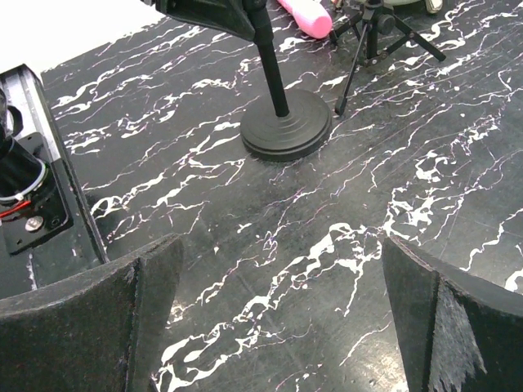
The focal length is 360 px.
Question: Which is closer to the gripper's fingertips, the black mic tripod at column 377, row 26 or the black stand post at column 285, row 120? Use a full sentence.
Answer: From the fingertips, the nearer of the black mic tripod at column 377, row 26 and the black stand post at column 285, row 120 is the black stand post.

